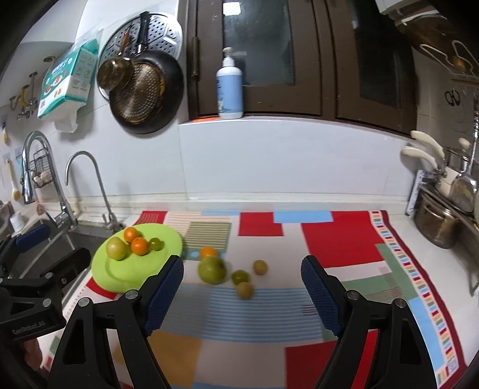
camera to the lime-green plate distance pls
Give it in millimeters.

Around 293 millimeters.

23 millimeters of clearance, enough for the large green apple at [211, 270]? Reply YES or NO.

NO.

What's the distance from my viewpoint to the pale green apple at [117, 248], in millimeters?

Around 314 millimeters.

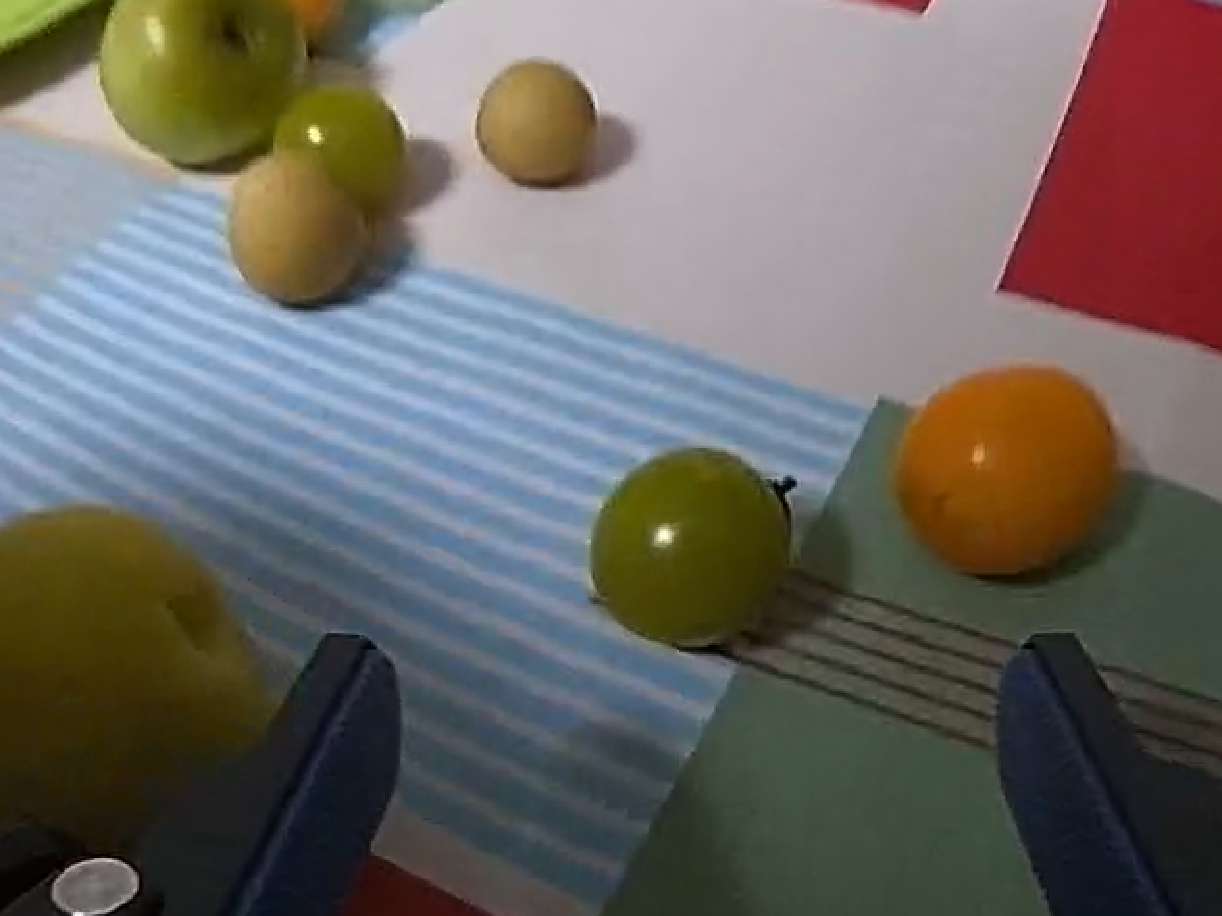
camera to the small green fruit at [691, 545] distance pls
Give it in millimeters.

Around 158 millimeters.

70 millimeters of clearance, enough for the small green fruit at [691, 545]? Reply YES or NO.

YES.

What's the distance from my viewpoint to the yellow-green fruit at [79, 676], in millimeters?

Around 118 millimeters.

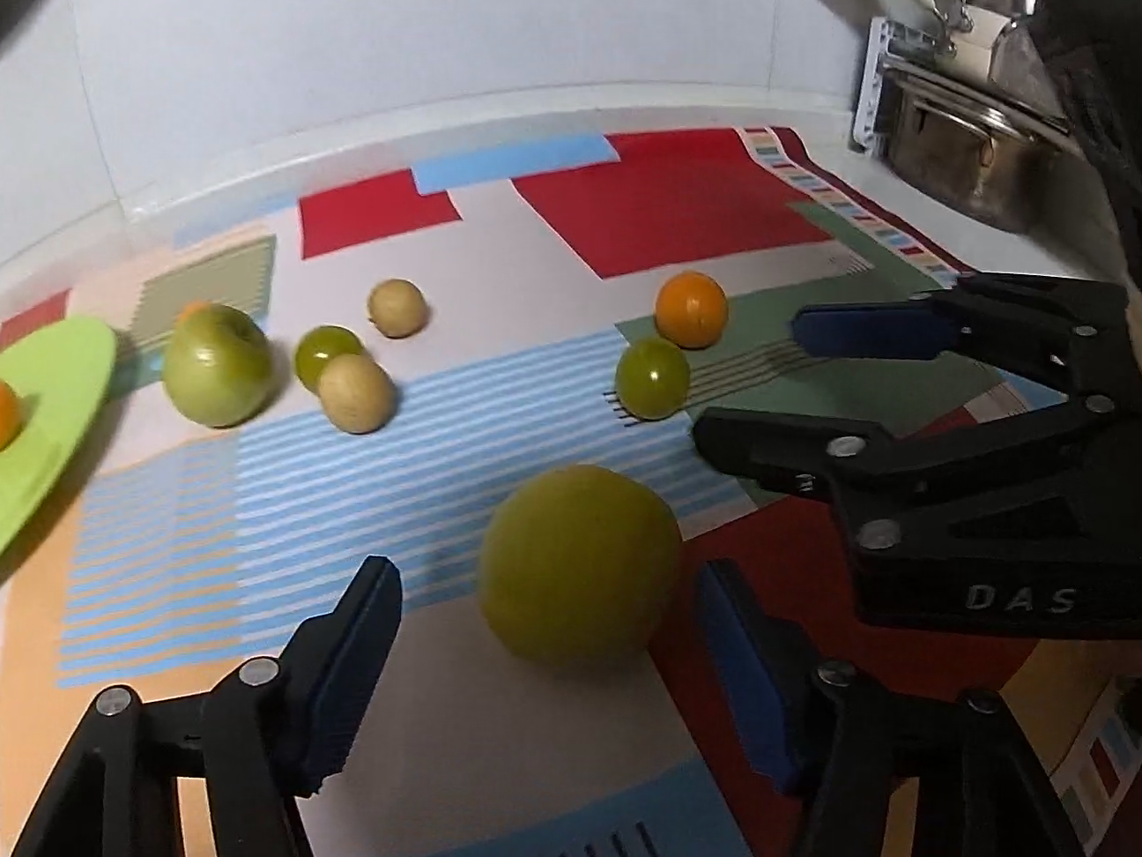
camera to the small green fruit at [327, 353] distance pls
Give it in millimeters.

Around 198 millimeters.

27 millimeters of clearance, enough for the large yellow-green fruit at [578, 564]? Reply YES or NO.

NO.

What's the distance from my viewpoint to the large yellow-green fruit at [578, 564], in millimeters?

Around 109 millimeters.

